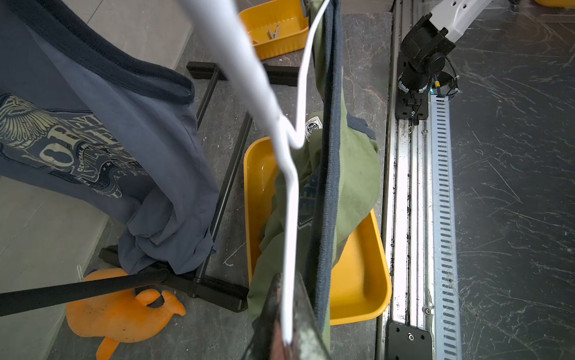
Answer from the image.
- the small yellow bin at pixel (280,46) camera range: 613 mm.
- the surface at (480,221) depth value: 397 mm.
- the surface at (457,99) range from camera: 489 mm.
